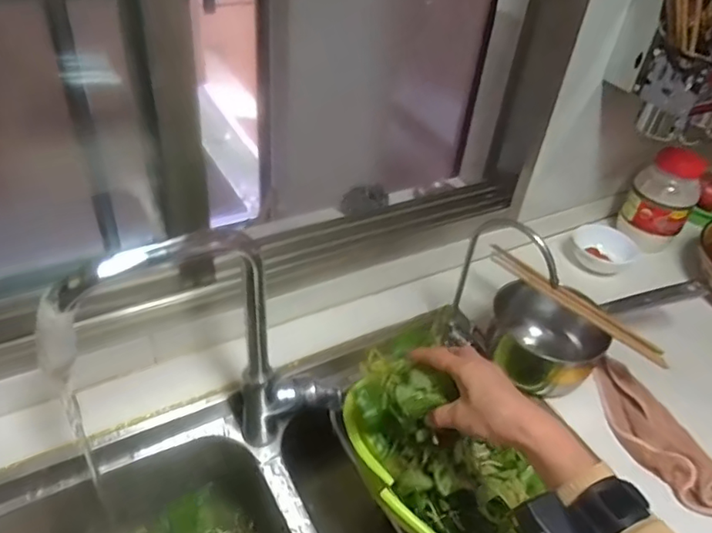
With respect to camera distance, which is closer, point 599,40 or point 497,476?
point 497,476

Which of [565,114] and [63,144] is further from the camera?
[63,144]

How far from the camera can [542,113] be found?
35.56 inches

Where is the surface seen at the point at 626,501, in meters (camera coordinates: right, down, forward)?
(0.196, 0.171, 0.413)

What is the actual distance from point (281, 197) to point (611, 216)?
44.85 inches

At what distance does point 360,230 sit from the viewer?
3.335ft

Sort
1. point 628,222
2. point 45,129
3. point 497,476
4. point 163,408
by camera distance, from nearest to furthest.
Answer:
1. point 497,476
2. point 163,408
3. point 628,222
4. point 45,129

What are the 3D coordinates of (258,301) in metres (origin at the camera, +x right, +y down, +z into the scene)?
(-0.101, 0.036, 0.590)

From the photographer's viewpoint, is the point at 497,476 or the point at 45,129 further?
the point at 45,129

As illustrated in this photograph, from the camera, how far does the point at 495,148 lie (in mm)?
973

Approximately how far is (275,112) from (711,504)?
1.541m

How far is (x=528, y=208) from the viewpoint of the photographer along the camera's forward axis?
40.67 inches

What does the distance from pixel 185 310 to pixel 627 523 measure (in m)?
0.575

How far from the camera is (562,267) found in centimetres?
107.5

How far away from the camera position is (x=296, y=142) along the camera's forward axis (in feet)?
5.966

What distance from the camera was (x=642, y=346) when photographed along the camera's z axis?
743 millimetres

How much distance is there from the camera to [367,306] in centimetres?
93.9

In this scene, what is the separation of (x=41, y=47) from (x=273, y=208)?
0.847 meters

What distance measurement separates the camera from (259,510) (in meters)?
0.793

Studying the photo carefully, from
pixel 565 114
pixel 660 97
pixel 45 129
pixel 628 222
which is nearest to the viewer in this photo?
pixel 660 97

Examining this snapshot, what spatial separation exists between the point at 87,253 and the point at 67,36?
66.0 centimetres

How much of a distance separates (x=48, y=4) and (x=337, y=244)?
1036 mm

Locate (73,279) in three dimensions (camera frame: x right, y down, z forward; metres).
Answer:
(-0.236, 0.011, 0.476)
